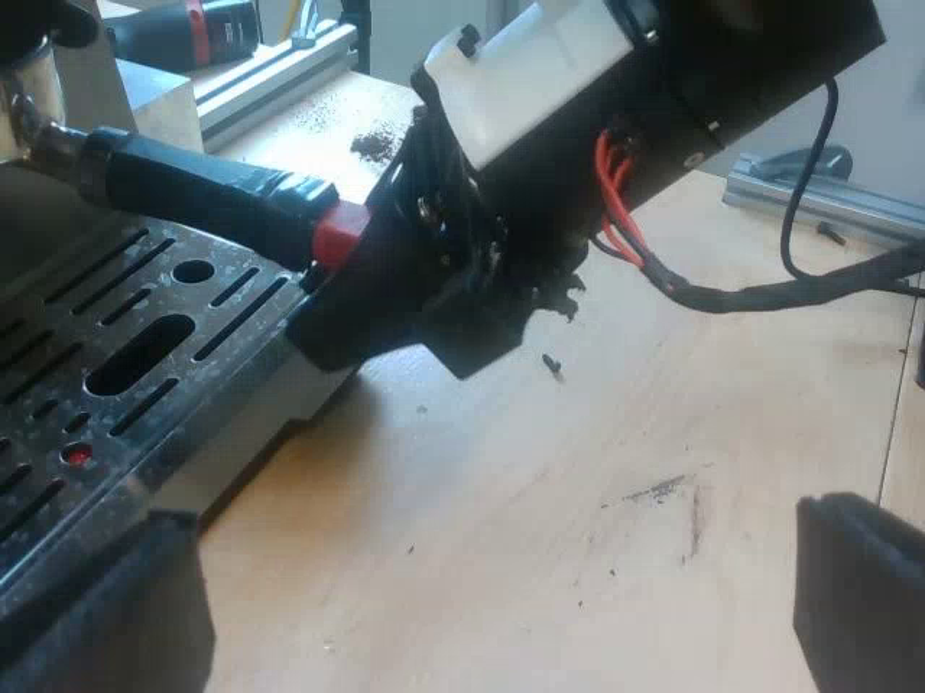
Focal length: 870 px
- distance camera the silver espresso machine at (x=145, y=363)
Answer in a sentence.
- The silver espresso machine at (x=145, y=363) sits 37.0 centimetres from the camera.
